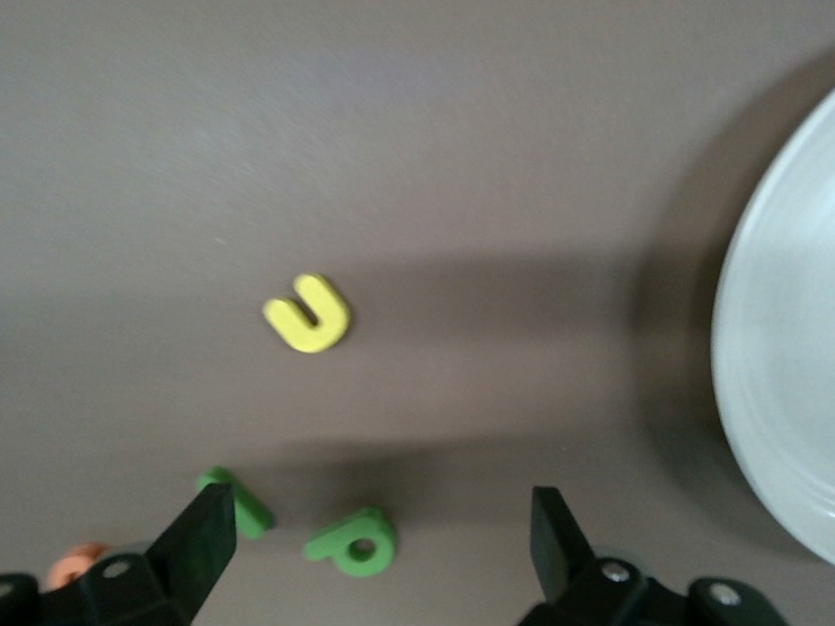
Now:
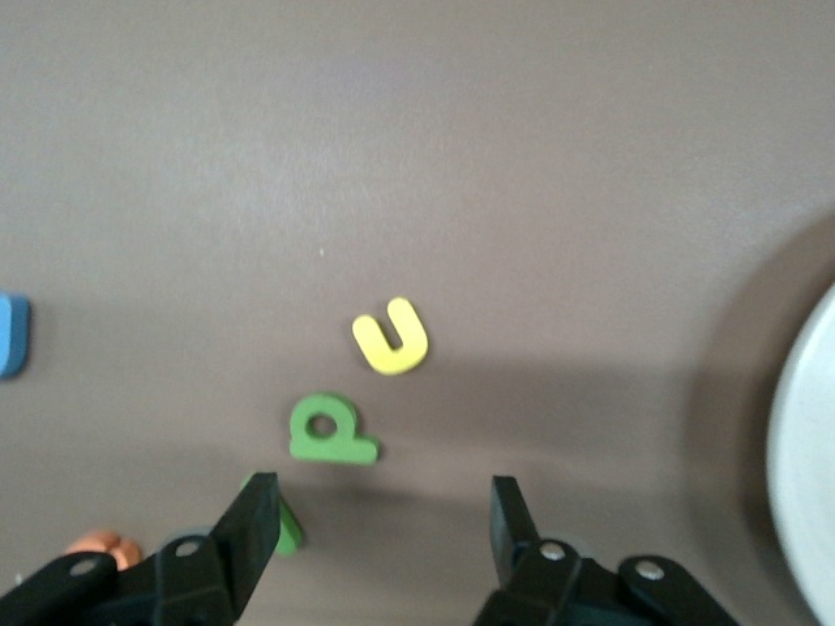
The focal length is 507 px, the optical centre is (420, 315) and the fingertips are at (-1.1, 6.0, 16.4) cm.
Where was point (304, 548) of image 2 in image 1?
[273, 529]
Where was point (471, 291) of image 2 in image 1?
[382, 251]
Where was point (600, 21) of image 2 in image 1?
out of view
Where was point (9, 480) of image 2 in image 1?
out of view
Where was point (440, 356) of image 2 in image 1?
[364, 323]
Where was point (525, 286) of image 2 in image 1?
[437, 235]
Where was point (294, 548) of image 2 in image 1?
[262, 531]
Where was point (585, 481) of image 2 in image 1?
[538, 421]
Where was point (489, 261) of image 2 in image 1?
[395, 216]
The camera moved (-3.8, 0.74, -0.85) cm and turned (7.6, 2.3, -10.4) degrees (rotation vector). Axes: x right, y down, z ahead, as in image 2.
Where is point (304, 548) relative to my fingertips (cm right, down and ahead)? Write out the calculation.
Same point in image 1: (273, 529)
Lens distortion: small
With the camera's turn undone = (273, 529) rotated by (-7.6, -2.3, 10.4) degrees = (195, 581)
Disparity in x = 195 − 304 = -109 px
Pixels from centre = 195 − 420 = -225 px
Depth = (focal length × move right − pixels from centre × move ahead) ÷ disparity = (507 × (-3.8) − (-225) × (-0.85)) ÷ (-109) = (-1926.6 − 191.25) ÷ (-109) = -2117.85 ÷ (-109) = 19.4 cm
Right of the camera = (x − centre x) × depth ÷ focal length = (304 − 420) × 19.4 ÷ 507 = -4.4 cm
Down from the camera = (y − centre y) × depth ÷ focal length = (548 − 315) × 19.4 ÷ 507 = 8.9 cm
From the fingertips = (right, down, depth) − fingertips = (-4.4, 8.9, 19.4) − (-1.1, 6.0, 16.4) = (-3.3, 2.9, 3.0) cm
Is that point where the fingertips would close? no
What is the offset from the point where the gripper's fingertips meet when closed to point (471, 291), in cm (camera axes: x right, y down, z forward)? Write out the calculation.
Same point in image 1: (382, 251)
Lens distortion: small
With the camera's turn undone = (382, 251) rotated by (-7.6, -2.3, 10.4) degrees = (368, 311)
Disparity in x = 368 − 471 = -103 px
Pixels from centre = 368 − 420 = -52 px
Depth = (focal length × move right − pixels from centre × move ahead) ÷ disparity = (507 × (-3.8) − (-52) × (-0.85)) ÷ (-103) = (-1926.6 − 44.2) ÷ (-103) = -1970.8 ÷ (-103) = 19.1 cm
Right of the camera = (x − centre x) × depth ÷ focal length = (471 − 420) × 19.1 ÷ 507 = 1.9 cm
Down from the camera = (y − centre y) × depth ÷ focal length = (291 − 315) × 19.1 ÷ 507 = -0.9 cm
From the fingertips = (right, down, depth) − fingertips = (1.9, -0.9, 19.1) − (-1.1, 6.0, 16.4) = (3.0, -6.9, 2.7) cm
Is that point where the fingertips would close? no
